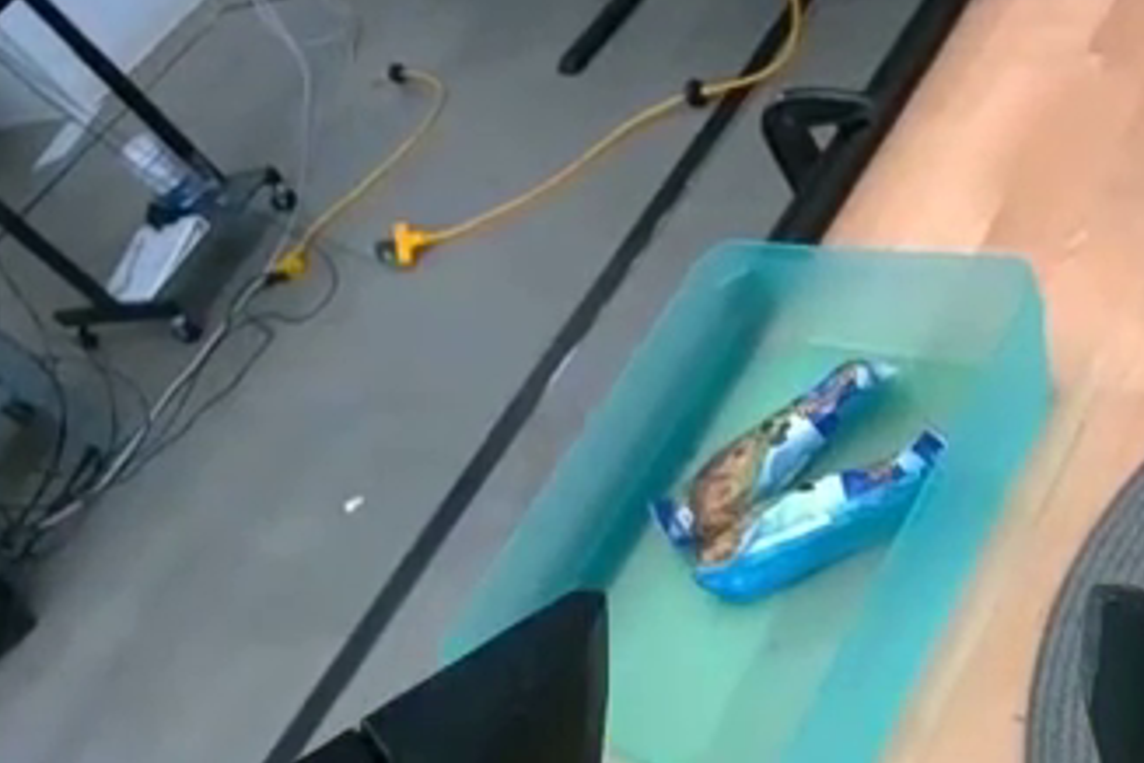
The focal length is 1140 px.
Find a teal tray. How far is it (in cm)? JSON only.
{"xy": [760, 687], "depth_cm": 48.4}
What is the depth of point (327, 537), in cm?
233.8
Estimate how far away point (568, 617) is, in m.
0.096
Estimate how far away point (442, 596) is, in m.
2.045
